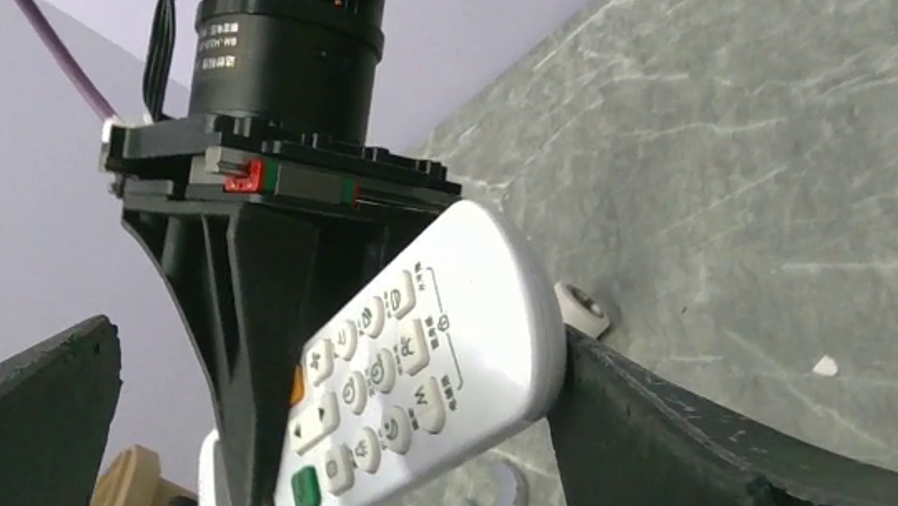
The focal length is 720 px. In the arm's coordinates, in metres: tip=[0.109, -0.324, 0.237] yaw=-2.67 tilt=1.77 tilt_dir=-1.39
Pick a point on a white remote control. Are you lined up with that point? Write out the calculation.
White remote control: pixel (428, 373)
Spot straight below the gripper: (376, 363)
Error right in the image ≈ 0.011 m
Error up in the image ≈ -0.010 m
Image right, in the arm's axes = (cos(yaw), sin(yaw)) = (cos(-2.67), sin(-2.67)) = (-0.891, -0.454)
Image up, in the arm's axes = (-sin(yaw), cos(yaw)) = (0.454, -0.891)
Move = error right × image right + error up × image up = 0.011 × (-0.891, -0.454) + (-0.010) × (0.454, -0.891) = (-0.014, 0.004) m
Goal = tip + move = (0.109, -0.324) + (-0.014, 0.004) = (0.095, -0.320) m
Distance to move = √((-0.014)² + 0.004²) = 0.015 m
Lined up (within 0.02 m)? 0.015 < 0.02, so yes
